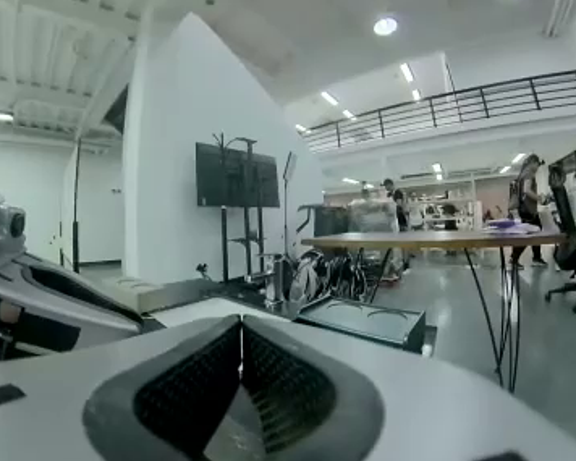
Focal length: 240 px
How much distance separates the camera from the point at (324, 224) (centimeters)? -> 338.2 cm
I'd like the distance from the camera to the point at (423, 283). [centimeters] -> 300.4 cm
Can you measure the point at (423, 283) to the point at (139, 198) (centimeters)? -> 323.2 cm
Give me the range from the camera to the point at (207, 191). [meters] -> 2.348 m
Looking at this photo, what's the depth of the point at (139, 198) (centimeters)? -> 119.5 cm
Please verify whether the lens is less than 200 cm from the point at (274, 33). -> no
